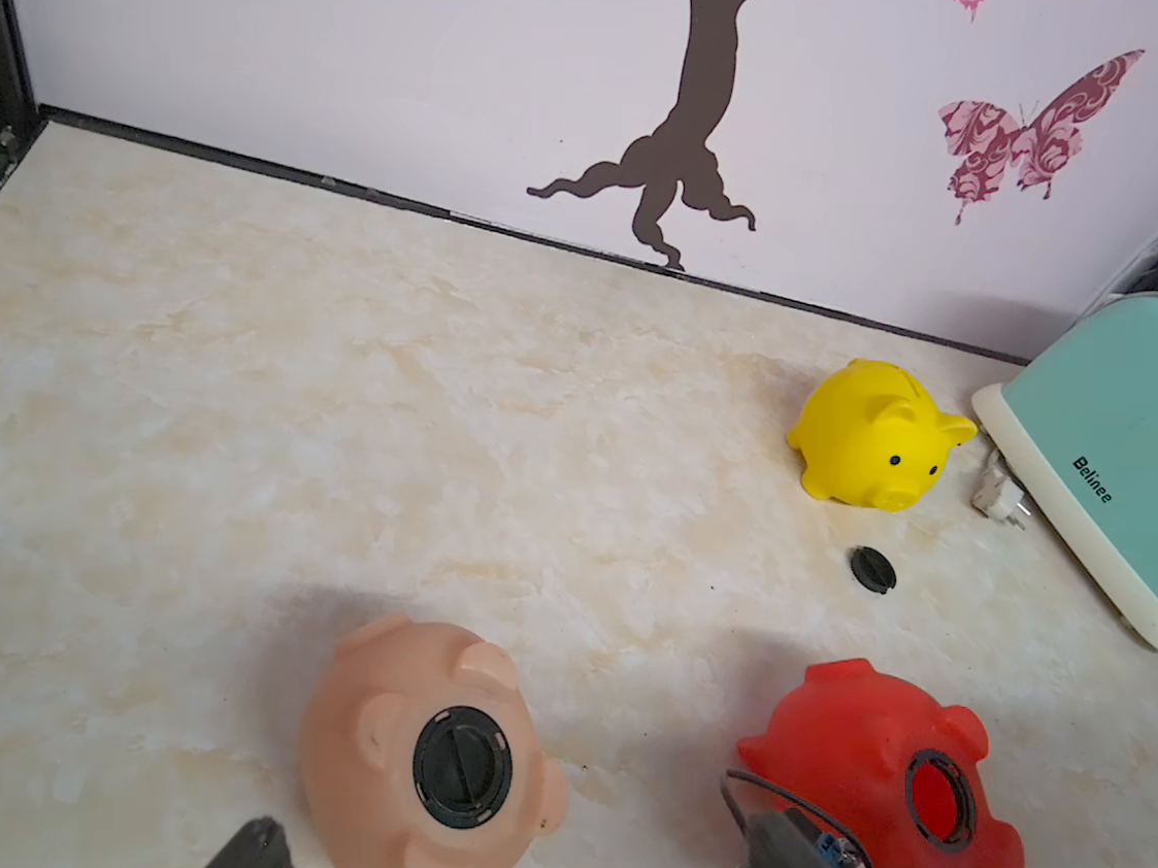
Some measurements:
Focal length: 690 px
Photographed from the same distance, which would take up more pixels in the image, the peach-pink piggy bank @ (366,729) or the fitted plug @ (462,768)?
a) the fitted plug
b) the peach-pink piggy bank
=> b) the peach-pink piggy bank
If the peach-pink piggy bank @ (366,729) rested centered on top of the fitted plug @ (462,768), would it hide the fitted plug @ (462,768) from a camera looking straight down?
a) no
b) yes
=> b) yes
